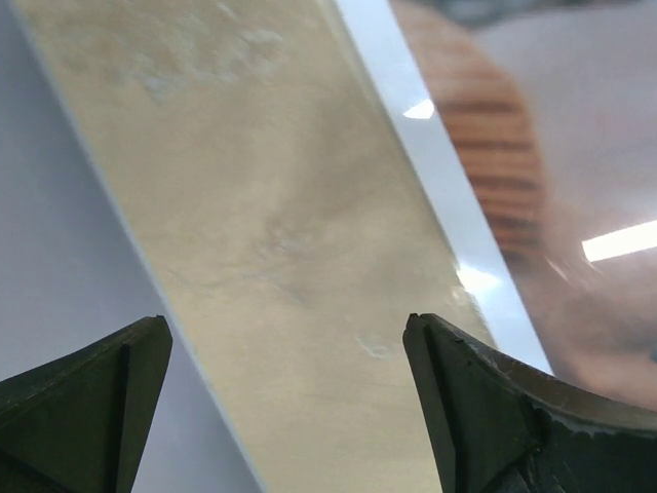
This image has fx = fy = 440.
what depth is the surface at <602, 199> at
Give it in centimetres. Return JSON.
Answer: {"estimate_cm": 15.7}
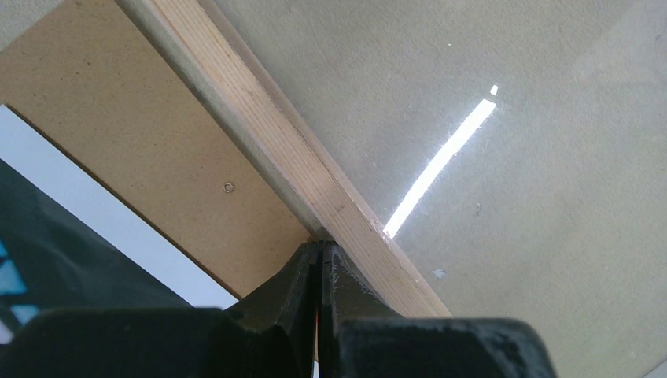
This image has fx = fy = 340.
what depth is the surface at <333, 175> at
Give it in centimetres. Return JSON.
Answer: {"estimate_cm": 14.8}
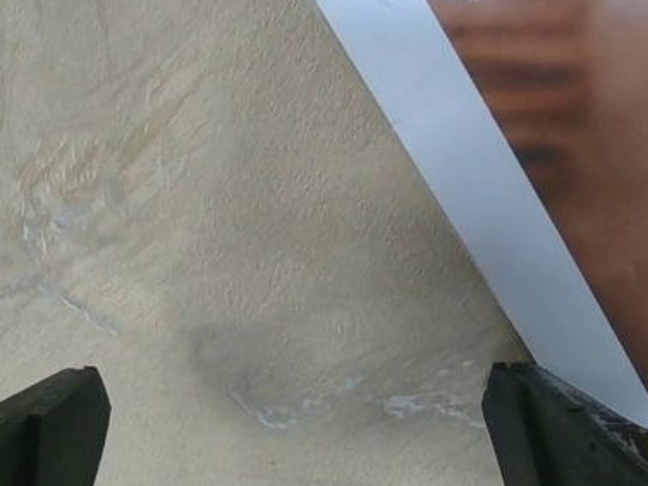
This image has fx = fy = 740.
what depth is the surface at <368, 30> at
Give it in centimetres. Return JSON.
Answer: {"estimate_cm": 12.9}
